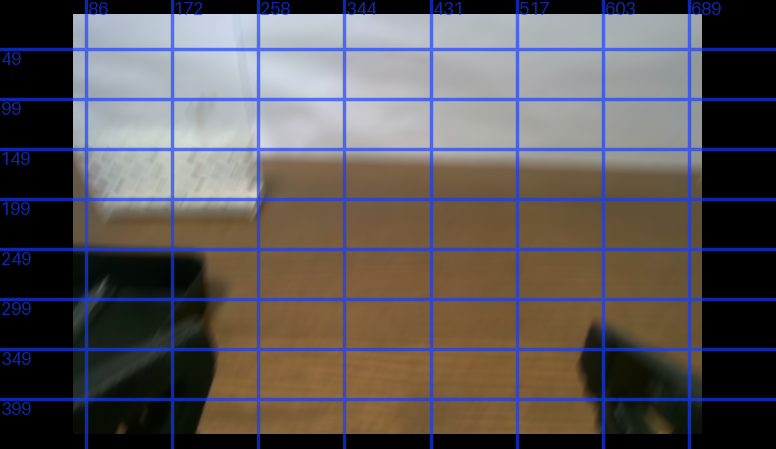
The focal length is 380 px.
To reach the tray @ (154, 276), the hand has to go left.
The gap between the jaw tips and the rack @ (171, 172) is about 43.0 centimetres.
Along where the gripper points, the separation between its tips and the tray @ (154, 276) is 19.6 centimetres.
